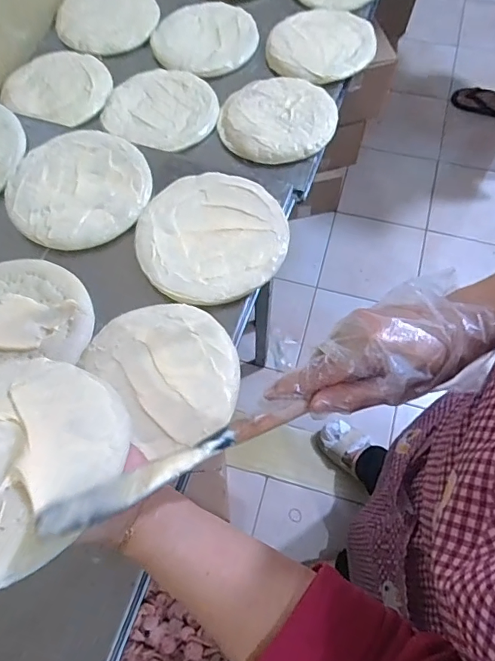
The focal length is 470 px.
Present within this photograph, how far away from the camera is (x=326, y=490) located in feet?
4.150

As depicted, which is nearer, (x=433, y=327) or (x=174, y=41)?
(x=433, y=327)

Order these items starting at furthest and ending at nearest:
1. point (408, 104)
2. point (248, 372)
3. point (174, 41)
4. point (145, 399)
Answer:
point (408, 104) → point (248, 372) → point (174, 41) → point (145, 399)

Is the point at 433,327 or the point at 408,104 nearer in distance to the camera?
the point at 433,327

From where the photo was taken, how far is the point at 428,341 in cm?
31.3

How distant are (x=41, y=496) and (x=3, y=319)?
0.382 m

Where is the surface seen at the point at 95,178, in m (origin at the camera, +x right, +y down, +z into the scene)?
(-0.222, -0.221, 0.691)

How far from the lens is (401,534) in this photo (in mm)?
457

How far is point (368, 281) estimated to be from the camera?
155.2cm

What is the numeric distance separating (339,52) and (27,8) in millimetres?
622

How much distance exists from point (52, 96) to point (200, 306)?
0.568 meters

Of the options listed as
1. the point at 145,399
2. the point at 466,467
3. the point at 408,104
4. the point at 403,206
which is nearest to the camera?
the point at 466,467

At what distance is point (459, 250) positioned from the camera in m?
1.575

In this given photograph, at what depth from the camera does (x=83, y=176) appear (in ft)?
2.267

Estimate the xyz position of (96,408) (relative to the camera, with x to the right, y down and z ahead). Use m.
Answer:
(-0.112, 0.058, 0.348)

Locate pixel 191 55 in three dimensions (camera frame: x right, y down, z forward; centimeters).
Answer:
(-10.8, -52.9, 92.5)

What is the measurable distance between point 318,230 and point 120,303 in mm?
1102

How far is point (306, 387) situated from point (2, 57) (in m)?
0.964

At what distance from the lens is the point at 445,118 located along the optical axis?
5.886ft

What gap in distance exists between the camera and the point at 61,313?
605 millimetres

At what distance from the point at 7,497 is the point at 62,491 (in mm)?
37

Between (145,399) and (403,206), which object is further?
(403,206)

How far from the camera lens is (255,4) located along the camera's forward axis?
3.310 ft
